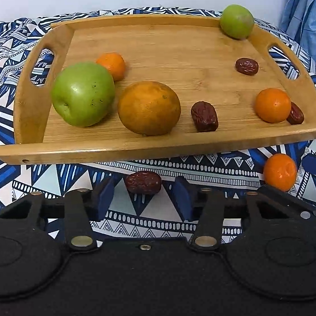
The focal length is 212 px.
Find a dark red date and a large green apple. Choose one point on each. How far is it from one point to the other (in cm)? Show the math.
Dark red date: at (143, 182), depth ≈ 16.0 cm
Large green apple: at (83, 93), depth ≈ 15.8 cm
Gap across the image ≈ 8.3 cm
Depth gap = 16.0 - 15.8 = 0.2 cm
Straight-line distance = sqrt(gap across the image^2 + depth gap^2) = sqrt(8.3^2 + 0.2^2) = 8.3 cm
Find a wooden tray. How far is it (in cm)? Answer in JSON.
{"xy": [118, 148], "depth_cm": 16.2}
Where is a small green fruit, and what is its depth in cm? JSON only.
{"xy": [236, 21], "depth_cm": 27.9}
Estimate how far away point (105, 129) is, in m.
0.19
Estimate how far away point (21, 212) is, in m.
0.08
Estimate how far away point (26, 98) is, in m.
0.19
